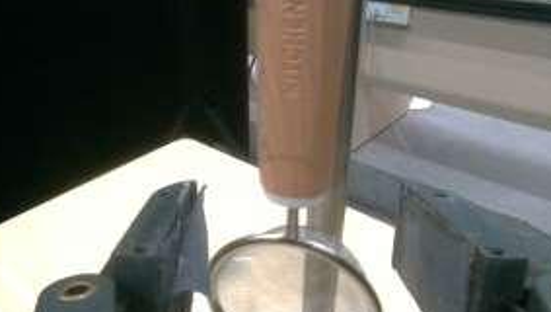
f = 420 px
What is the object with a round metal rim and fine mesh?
It is a small mesh strainer.
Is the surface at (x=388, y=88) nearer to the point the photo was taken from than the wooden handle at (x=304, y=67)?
No.
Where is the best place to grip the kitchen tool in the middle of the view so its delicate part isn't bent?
Grip it by the sturdy brown handle and avoid squeezing the thin wire part.
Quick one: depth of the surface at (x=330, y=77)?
0.11 m.
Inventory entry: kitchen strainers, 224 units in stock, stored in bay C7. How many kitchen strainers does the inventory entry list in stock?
The entry lists 224 units in stock.
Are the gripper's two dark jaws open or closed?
They are open.
